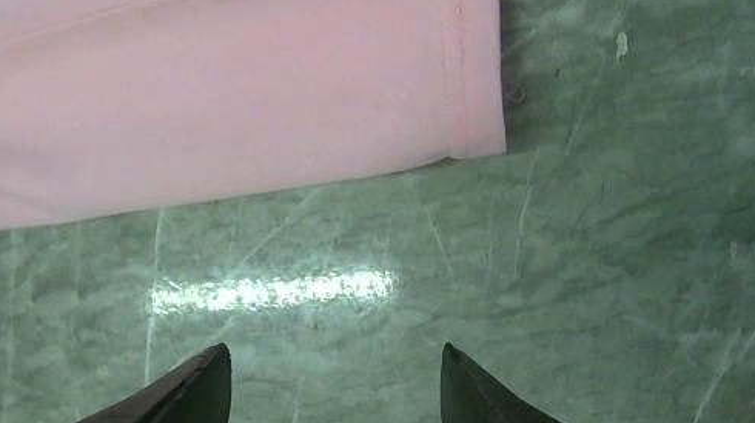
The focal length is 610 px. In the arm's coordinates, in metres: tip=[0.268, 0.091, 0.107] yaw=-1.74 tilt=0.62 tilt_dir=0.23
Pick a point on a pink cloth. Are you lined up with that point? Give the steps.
Pink cloth: at (53, 71)
Where the gripper would land, going straight down: (408, 261)
Gap right in the image ≈ -0.150 m
Gap up in the image ≈ 0.072 m
Image right, in the arm's axes = (cos(yaw), sin(yaw)) = (cos(-1.74), sin(-1.74)) = (-0.168, -0.986)
Image up, in the arm's axes = (-sin(yaw), cos(yaw)) = (0.986, -0.168)
Move = gap right × image right + gap up × image up = -0.150 × (-0.168, -0.986) + 0.072 × (0.986, -0.168) = (0.096, 0.136) m
Target = tip + move = (0.268, 0.091) + (0.096, 0.136) = (0.364, 0.227) m
Length of the move = √(0.096² + 0.136²) = 0.166 m
Lined up (within 0.02 m)? 0.166 ≥ 0.02, so no
